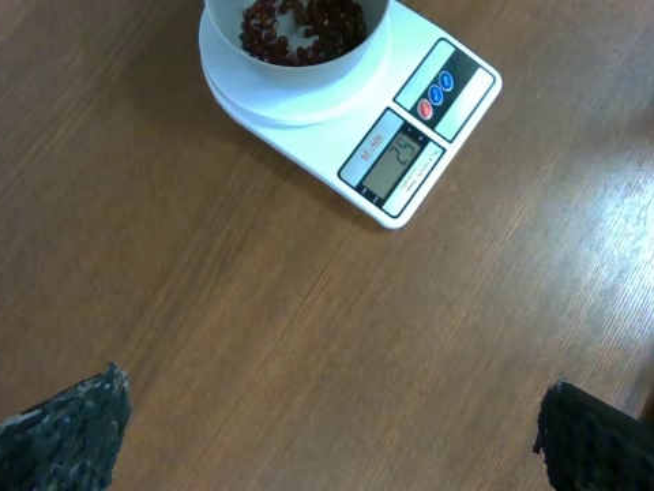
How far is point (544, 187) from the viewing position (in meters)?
0.34

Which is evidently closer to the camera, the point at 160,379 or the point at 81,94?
the point at 160,379

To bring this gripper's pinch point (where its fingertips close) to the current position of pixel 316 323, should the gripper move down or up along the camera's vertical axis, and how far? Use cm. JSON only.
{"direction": "down", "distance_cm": 2.4}

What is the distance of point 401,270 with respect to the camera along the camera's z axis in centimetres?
33.1

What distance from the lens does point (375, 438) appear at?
30.9 centimetres

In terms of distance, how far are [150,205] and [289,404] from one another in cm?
18.4

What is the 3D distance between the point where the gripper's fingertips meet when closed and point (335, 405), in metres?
0.23

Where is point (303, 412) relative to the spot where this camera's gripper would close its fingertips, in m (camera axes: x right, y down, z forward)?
(-0.019, 0.085, 0.219)

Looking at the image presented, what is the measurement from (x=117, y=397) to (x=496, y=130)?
1.104 feet

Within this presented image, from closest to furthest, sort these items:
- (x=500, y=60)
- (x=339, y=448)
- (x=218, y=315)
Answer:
(x=339, y=448) < (x=218, y=315) < (x=500, y=60)

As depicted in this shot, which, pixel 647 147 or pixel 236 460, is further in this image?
pixel 647 147

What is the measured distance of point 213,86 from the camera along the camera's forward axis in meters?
0.33

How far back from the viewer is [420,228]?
1.104ft

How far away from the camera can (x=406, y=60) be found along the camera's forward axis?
1.107 feet

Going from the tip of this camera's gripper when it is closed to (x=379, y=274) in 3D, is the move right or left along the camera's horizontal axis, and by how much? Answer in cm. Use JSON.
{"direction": "right", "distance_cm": 3.7}

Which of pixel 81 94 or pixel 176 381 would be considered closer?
pixel 176 381

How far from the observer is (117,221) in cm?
34.6

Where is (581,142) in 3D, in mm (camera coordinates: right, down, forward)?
(203, -82, 345)

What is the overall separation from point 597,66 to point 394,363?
0.29m

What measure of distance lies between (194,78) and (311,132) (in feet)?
0.39

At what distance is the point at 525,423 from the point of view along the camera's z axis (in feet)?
1.01

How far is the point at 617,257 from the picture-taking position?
32.7cm

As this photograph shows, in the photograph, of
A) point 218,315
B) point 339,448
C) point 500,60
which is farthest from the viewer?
point 500,60

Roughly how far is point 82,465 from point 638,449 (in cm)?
9.5

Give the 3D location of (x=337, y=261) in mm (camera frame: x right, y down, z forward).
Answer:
(8, 12, 334)

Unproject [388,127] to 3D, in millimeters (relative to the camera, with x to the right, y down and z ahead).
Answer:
(47, -88, 330)

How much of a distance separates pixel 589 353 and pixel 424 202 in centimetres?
16.4
